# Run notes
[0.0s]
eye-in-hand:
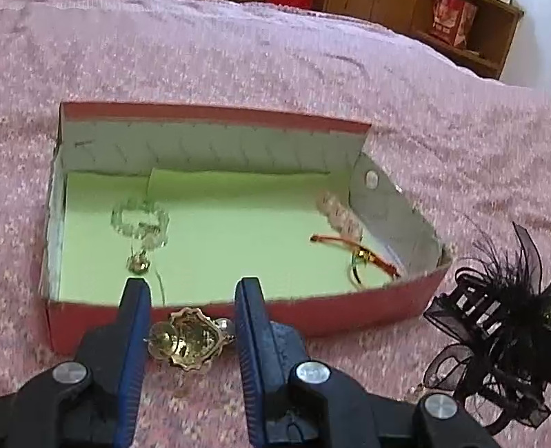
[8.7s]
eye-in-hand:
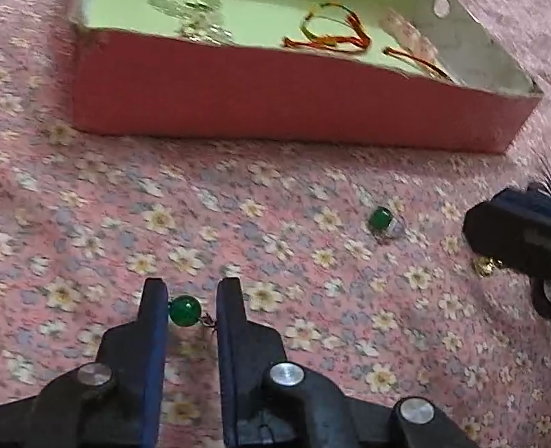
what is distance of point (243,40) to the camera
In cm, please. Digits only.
22.7
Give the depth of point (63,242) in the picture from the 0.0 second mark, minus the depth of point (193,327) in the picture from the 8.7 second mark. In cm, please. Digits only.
14.5
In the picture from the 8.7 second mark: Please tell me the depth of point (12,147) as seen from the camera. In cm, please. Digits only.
13.7
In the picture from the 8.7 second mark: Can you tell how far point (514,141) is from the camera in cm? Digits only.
27.1
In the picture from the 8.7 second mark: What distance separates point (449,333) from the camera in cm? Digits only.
15.9
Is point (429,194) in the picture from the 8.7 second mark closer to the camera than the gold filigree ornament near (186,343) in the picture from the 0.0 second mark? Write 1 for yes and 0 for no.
0
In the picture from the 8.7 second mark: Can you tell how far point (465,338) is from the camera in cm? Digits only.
16.0
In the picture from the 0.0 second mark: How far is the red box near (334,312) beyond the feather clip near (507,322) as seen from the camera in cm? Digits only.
10.3
